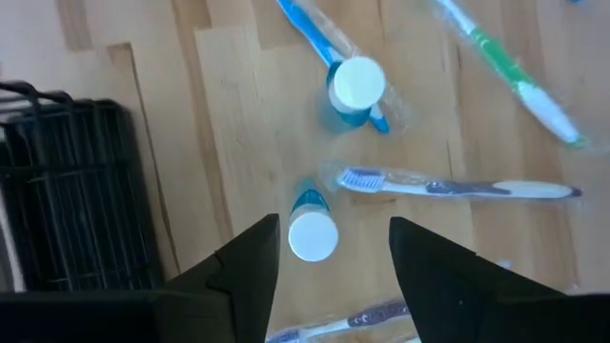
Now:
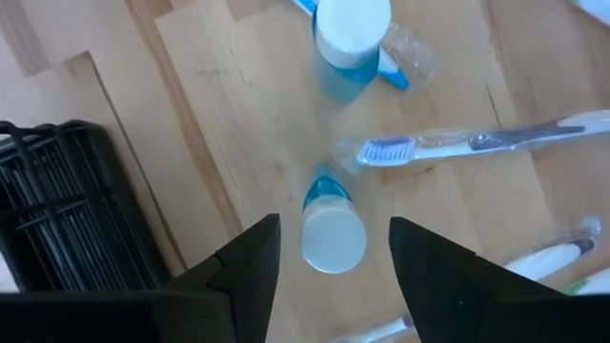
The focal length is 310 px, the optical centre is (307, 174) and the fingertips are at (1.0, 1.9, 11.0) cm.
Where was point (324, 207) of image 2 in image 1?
[310, 212]
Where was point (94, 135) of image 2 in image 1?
[120, 115]
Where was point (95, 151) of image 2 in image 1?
[119, 129]
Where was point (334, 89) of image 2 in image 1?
[331, 122]
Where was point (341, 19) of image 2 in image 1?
[350, 83]
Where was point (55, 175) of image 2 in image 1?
[83, 143]
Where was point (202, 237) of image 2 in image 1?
[193, 220]
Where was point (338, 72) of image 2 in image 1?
[338, 114]
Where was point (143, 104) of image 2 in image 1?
[167, 97]
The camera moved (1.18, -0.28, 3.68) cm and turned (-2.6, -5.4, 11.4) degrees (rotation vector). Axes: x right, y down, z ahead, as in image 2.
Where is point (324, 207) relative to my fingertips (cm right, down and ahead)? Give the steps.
Same point in image 1: (310, 212)
Lens distortion: small
With the camera's turn undone = (310, 212) rotated by (2.6, 5.4, -11.4) degrees = (345, 194)
Shift in x = 345 - 324 = 21 px
Pixels from centre = 345 - 307 = 38 px
Depth = (focal length × move right - pixels from centre × move ahead) / shift = (310 × 1.18 - 38 × 3.68) / 21 = (365.8 - 139.84) / 21 = 225.96 / 21 = 10.8 cm
Right of the camera = (x - centre x) × depth / focal length = (324 - 307) × 10.8 / 310 = 0.6 cm
Down from the camera = (y - centre y) × depth / focal length = (207 - 174) × 10.8 / 310 = 1.1 cm
Offset = (right, down, depth) - fingertips = (0.6, 1.1, 10.8) - (1.0, 1.9, 11.0) = (-0.4, -0.8, -0.2) cm
Is that point where the fingertips would close? yes
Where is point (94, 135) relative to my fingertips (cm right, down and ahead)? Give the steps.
Same point in image 1: (120, 115)
Lens distortion: small
With the camera's turn undone = (120, 115) rotated by (2.6, 5.4, -11.4) degrees = (148, 138)
Shift in x = 148 - 94 = 54 px
Pixels from centre = 148 - 307 = -159 px
Depth = (focal length × move right - pixels from centre × move ahead) / shift = (310 × 1.18 - (-159) × 3.68) / 54 = (365.8 - (-585.12)) / 54 = 950.92 / 54 = 17.6 cm
Right of the camera ≈ -12.3 cm
Down from the camera ≈ -2.2 cm
Offset = (right, down, depth) - fingertips = (-12.3, -2.2, 17.6) - (1.0, 1.9, 11.0) = (-13.3, -4.1, 6.6) cm
Is that point where the fingertips would close? no
